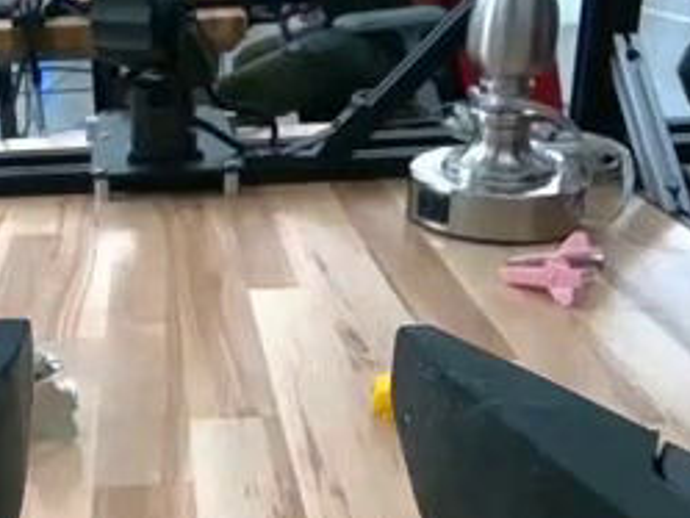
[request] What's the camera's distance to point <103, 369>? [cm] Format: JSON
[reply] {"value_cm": 50.5}
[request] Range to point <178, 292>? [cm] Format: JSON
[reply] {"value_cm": 60.3}
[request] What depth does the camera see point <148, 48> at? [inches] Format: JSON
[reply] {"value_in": 27.3}
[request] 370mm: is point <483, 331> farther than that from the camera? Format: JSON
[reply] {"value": true}
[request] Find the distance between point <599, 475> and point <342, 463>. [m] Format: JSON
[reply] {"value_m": 0.376}
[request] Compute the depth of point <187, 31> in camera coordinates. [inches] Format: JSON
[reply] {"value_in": 28.7}
